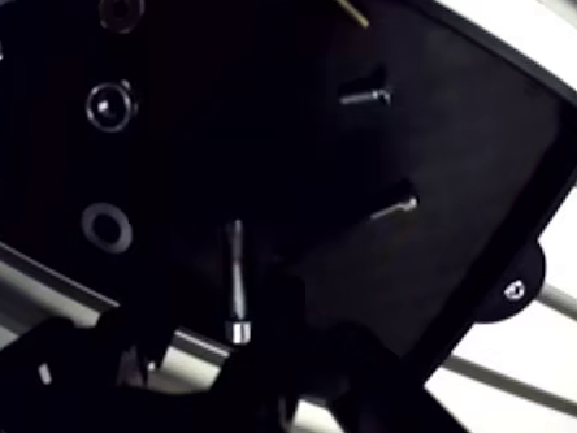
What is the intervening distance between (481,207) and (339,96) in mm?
66

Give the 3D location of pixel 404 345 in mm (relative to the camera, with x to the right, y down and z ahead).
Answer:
(49, 55, 203)

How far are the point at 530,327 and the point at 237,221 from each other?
0.440ft

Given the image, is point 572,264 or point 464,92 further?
point 572,264

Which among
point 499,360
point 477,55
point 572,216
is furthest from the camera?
point 499,360

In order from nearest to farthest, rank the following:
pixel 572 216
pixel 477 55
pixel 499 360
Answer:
pixel 477 55, pixel 572 216, pixel 499 360

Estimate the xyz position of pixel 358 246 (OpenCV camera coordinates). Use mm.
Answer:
(26, 11, 184)

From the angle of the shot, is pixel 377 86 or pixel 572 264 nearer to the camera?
pixel 377 86

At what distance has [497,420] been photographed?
223 millimetres

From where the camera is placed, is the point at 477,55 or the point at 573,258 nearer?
the point at 477,55

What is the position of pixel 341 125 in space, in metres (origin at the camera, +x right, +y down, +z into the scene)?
(0.018, -0.031, 0.166)

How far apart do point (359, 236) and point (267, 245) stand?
1.36 inches

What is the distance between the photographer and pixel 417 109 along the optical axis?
0.160 metres

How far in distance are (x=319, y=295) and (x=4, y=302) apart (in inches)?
6.31

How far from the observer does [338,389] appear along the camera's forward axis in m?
0.121

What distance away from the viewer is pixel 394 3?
5.75 inches

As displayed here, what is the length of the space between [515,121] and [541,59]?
0.080 feet

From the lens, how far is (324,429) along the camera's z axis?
0.237 metres

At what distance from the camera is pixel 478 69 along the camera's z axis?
15.2cm

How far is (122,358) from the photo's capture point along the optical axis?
0.374 ft

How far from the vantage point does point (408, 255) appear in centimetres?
18.4

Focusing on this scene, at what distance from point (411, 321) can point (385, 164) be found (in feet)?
0.227

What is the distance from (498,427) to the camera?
0.225 m
